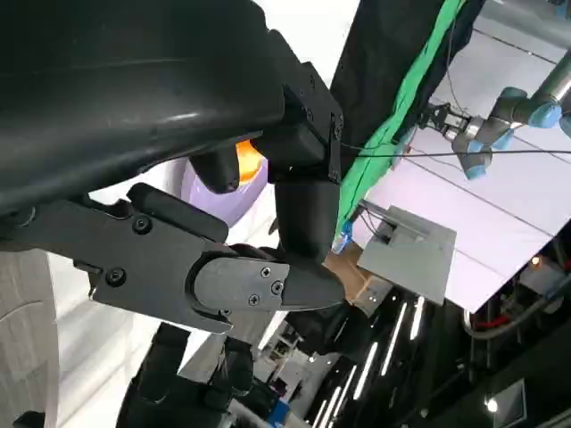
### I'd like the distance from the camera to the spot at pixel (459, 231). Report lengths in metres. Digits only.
2.28

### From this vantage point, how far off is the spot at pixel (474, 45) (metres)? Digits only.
1.93

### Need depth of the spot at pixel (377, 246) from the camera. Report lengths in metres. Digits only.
1.51

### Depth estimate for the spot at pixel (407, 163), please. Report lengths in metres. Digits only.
2.24

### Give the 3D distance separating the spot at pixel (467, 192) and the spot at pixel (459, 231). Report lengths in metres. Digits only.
0.28

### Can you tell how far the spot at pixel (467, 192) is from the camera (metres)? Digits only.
2.16

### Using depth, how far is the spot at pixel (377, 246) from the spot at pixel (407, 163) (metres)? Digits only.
0.94

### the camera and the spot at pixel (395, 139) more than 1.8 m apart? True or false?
False

